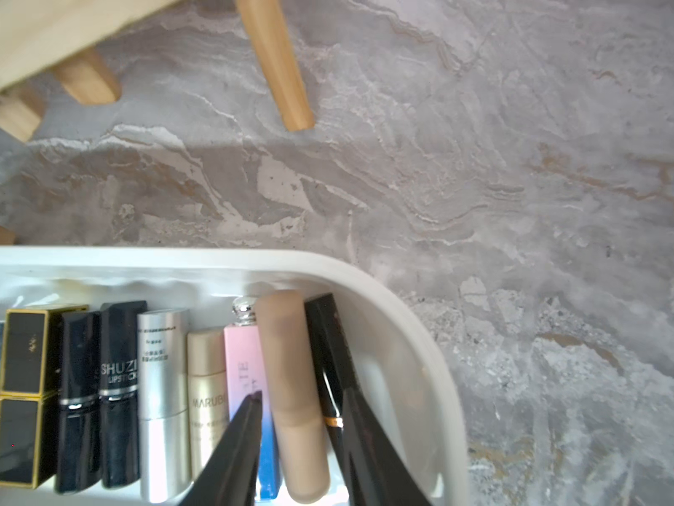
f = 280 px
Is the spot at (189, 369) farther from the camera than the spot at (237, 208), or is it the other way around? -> The spot at (237, 208).
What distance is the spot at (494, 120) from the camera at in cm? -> 15.5 cm.
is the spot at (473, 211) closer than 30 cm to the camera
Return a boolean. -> True
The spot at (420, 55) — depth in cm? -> 15.7 cm.
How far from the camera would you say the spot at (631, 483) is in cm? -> 14.5 cm.
